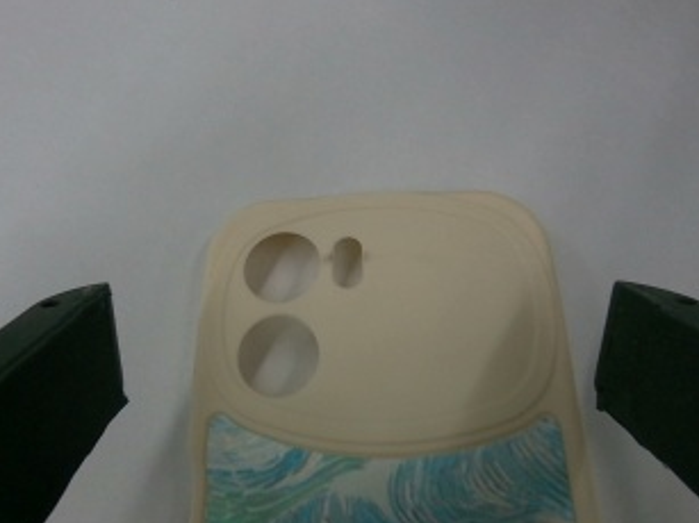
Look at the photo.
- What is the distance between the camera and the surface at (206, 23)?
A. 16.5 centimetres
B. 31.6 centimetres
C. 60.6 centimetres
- A.
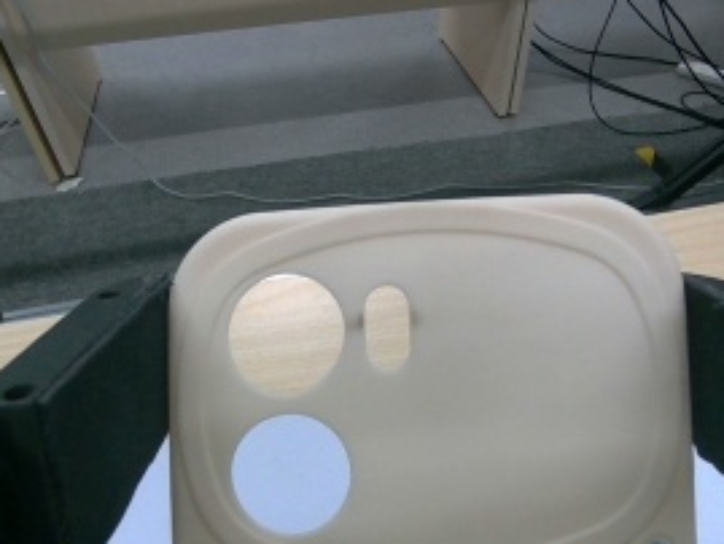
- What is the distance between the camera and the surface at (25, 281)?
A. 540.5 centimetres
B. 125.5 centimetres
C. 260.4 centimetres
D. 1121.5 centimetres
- B.
